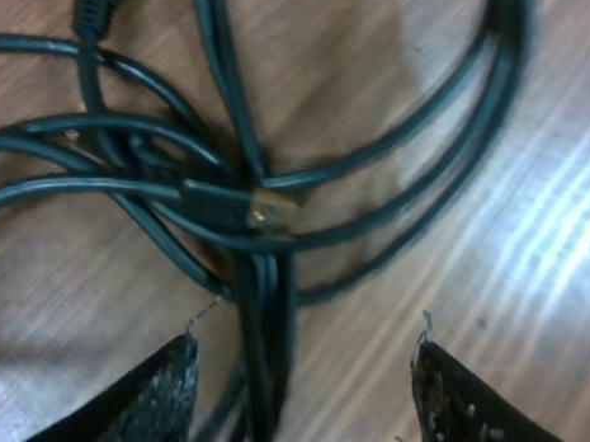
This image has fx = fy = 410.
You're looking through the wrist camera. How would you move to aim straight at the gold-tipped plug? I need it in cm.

Left 0.9 centimetres and up 2.2 centimetres.

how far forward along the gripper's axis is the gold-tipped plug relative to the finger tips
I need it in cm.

3.2 centimetres.

